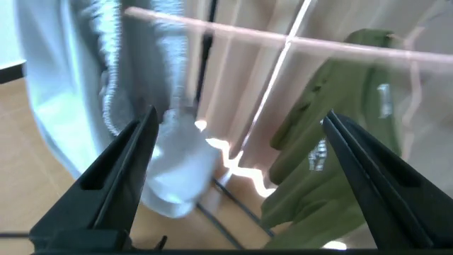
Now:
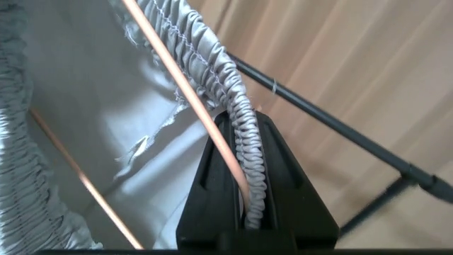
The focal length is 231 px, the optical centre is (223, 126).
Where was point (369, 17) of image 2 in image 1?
out of view
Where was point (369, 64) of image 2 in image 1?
out of view
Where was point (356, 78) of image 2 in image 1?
out of view
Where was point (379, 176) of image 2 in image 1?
out of view
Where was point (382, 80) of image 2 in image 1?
out of view
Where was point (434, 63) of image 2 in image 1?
out of view
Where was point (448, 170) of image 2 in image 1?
out of view
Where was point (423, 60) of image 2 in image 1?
out of view
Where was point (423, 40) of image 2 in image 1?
out of view
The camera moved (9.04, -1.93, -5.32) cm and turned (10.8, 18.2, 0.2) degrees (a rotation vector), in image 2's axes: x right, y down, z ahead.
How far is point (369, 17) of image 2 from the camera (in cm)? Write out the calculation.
In image 1: out of view, so can't triangulate
Depth ≈ 57.3 cm
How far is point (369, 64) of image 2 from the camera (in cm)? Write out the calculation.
In image 1: out of view, so can't triangulate
Depth ≈ 61.8 cm
